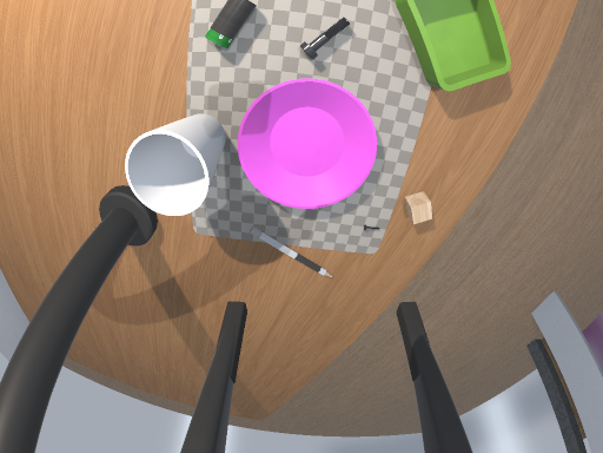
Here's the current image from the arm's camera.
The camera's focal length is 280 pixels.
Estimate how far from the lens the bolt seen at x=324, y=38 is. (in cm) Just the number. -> 21.4
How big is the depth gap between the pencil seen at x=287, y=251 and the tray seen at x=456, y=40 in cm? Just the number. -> 15.5
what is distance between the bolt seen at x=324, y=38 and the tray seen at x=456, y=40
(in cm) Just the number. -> 14.0
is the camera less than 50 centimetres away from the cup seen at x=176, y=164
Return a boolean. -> True
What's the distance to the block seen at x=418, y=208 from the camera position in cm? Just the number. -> 30.8
